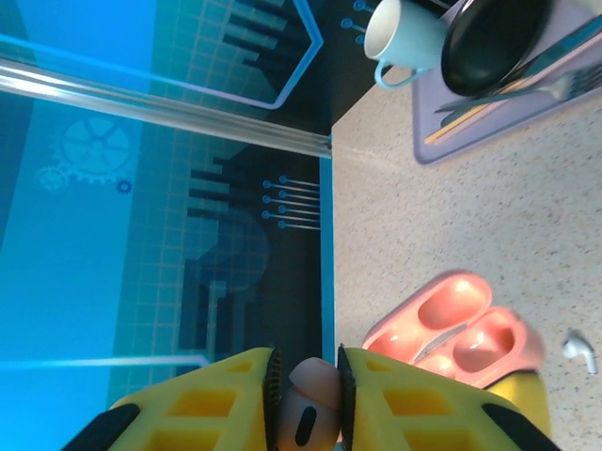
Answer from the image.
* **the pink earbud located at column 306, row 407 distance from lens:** 8 cm
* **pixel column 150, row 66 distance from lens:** 68 cm
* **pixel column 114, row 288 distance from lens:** 68 cm
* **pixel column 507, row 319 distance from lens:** 14 cm
